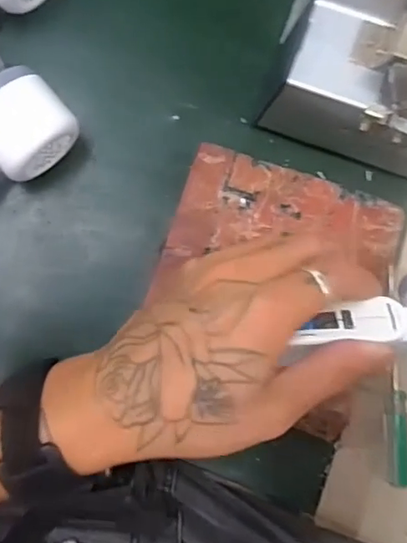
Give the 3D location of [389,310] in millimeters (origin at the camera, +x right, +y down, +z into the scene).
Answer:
(88, 17, 285)

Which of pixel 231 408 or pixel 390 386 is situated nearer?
pixel 231 408

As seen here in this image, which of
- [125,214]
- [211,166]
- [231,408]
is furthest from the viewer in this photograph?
[125,214]

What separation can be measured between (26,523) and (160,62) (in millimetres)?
383

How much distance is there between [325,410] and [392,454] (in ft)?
0.20

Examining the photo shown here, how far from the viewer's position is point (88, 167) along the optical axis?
361mm

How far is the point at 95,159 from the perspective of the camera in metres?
0.36

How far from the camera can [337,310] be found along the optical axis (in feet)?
0.94

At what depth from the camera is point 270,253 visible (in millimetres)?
272

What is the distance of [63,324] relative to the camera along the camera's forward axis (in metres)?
0.36

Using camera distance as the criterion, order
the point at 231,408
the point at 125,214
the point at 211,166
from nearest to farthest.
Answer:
1. the point at 231,408
2. the point at 211,166
3. the point at 125,214

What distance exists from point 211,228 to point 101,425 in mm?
135

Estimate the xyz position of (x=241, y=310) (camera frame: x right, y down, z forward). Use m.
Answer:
(0.015, 0.016, 0.245)

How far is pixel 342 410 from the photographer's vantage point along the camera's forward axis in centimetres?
33.5

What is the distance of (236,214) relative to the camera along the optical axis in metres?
0.33

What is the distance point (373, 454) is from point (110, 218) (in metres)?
0.23

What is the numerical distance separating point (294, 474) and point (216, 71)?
274mm

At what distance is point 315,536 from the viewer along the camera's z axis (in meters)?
0.52

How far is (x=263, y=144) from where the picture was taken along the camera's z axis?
37.9cm

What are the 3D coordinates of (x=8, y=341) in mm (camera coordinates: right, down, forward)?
(-136, 48, 359)

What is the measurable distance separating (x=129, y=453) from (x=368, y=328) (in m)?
0.13

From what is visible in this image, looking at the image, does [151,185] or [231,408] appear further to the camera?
[151,185]
